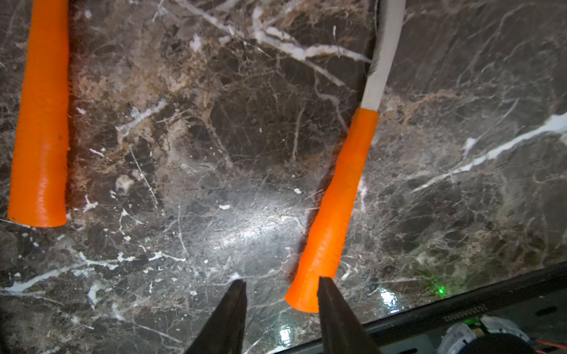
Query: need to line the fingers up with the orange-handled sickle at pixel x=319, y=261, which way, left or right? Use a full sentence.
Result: From the hand's current position, the orange-handled sickle at pixel x=319, y=261 is to the right.
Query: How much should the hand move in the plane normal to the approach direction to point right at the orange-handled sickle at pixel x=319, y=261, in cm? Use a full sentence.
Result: To line the gripper up with the orange-handled sickle at pixel x=319, y=261 in its own frame, it should move 2.6 centimeters right and 2.7 centimeters down.
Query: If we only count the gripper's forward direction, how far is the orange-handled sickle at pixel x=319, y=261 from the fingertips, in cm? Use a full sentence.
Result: The forward distance from the fingertips along the approach axis to the orange-handled sickle at pixel x=319, y=261 is 3.9 centimeters.
